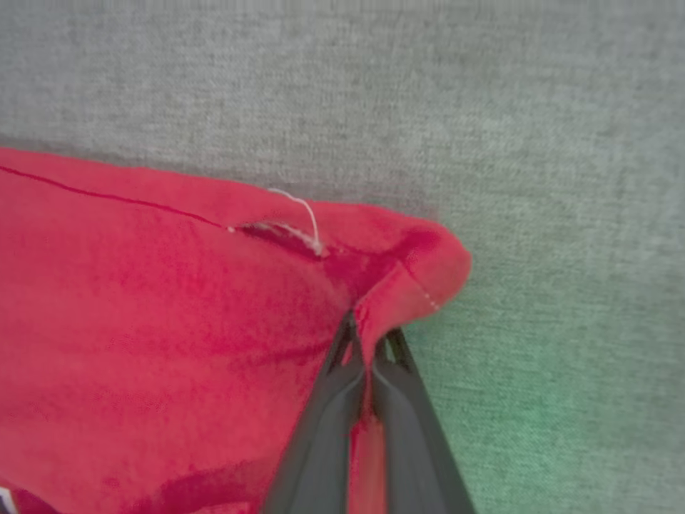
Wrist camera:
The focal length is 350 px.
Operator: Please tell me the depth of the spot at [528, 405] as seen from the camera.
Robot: approx. 9.3 centimeters
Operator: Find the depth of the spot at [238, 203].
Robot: approx. 9.5 centimeters
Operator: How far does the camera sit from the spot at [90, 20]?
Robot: approx. 10.4 centimeters
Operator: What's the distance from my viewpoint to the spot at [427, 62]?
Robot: approx. 9.0 centimeters
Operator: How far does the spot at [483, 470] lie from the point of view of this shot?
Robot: approx. 9.8 centimeters
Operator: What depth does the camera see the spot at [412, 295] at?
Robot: approx. 8.5 centimeters
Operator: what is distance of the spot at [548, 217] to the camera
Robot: approx. 8.8 centimeters
